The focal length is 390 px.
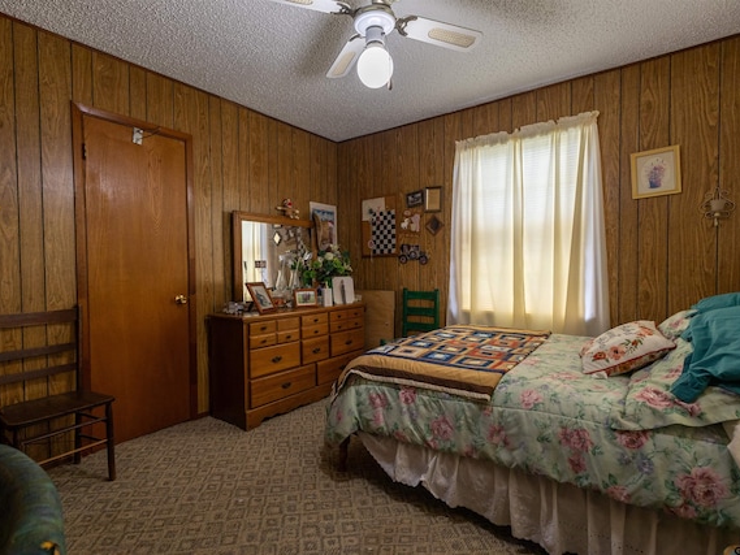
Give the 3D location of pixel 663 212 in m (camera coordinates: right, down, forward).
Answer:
(2.03, -0.45, 2.72)

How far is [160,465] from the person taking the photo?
7.70 feet

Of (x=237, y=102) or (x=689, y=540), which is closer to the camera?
(x=689, y=540)

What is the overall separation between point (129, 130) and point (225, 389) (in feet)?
6.60

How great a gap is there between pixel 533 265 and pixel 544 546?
2.07 meters

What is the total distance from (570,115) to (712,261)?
1417 mm

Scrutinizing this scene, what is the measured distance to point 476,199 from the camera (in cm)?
343

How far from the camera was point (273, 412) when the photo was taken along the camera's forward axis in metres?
3.03

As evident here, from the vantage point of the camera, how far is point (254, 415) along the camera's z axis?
2880mm

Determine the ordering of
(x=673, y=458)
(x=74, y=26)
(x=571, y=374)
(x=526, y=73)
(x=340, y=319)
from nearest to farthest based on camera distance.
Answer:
1. (x=673, y=458)
2. (x=571, y=374)
3. (x=74, y=26)
4. (x=526, y=73)
5. (x=340, y=319)

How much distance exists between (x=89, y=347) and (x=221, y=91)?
7.02 ft

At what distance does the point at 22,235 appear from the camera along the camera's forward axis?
7.19 feet

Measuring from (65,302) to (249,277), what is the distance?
1.32m

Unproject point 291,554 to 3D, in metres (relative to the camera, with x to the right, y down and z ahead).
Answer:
(-0.33, 1.18, 1.64)

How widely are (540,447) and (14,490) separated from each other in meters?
1.64

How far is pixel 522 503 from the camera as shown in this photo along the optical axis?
1711 mm

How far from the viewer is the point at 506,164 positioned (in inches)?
129

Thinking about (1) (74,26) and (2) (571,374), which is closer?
(2) (571,374)

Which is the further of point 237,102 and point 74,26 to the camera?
point 237,102

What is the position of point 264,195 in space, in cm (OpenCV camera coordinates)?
(-99, -77, 361)

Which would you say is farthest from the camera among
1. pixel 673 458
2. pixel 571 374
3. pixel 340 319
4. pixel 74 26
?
pixel 340 319

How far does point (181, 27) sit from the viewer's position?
2.25 metres

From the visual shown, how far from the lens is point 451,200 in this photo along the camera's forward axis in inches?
142
